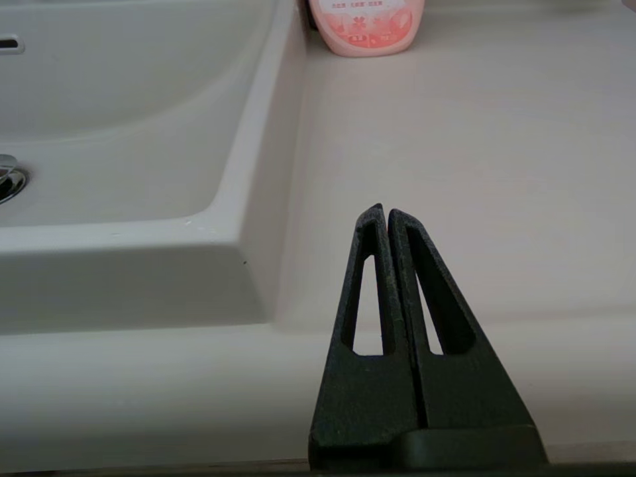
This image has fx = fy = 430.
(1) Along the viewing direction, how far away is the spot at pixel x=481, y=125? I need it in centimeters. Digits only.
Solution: 31.1
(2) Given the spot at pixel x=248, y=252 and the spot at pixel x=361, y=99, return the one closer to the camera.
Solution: spot at pixel x=248, y=252
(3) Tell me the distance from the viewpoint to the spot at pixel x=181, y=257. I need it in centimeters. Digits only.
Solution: 17.8
